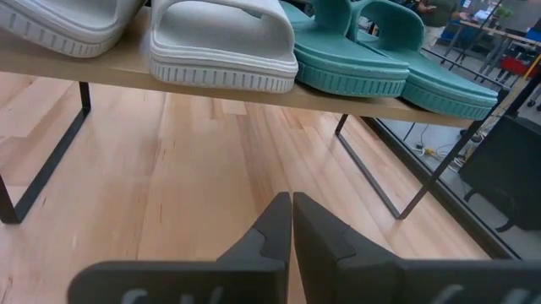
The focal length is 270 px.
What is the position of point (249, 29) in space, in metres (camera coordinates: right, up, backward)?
(-0.013, 0.085, -0.186)

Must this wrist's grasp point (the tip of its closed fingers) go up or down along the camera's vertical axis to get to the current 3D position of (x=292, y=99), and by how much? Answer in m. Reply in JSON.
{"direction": "up", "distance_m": 0.059}

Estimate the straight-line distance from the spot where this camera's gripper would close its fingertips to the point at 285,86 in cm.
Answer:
10.0

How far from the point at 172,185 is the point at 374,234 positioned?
0.762 feet

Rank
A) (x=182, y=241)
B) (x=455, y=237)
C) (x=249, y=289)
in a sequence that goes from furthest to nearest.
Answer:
(x=455, y=237) > (x=182, y=241) > (x=249, y=289)

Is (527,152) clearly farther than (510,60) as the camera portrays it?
No

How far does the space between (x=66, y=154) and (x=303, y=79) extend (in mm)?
269

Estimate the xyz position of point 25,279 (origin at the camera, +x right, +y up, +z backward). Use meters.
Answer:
(-0.171, -0.088, -0.191)

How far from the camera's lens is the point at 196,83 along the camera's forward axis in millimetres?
164

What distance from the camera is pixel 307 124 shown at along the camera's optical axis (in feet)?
1.621

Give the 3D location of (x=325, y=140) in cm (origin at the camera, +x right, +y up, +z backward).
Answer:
(9.4, 2.2, -46.3)

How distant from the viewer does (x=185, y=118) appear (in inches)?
16.25

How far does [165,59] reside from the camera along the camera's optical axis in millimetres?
153

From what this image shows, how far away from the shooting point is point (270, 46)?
184 mm

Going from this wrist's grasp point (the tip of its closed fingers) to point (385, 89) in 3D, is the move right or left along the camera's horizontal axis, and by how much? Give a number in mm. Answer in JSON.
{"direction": "right", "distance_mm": 75}

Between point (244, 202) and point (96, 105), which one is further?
point (96, 105)

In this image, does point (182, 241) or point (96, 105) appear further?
point (96, 105)

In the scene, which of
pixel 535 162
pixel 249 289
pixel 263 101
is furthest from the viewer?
pixel 535 162

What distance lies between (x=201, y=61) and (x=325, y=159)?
29.1cm

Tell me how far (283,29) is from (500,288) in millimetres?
187

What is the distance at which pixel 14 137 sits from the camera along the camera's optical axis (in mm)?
298

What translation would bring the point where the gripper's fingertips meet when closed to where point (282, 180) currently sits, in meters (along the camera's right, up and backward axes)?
(0.007, -0.015, -0.240)

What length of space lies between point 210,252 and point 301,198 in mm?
174

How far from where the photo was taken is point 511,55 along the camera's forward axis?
2974 mm

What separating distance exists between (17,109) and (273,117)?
0.352 meters

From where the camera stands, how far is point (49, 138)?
308 mm

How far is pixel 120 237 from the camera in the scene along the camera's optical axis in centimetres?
23.3
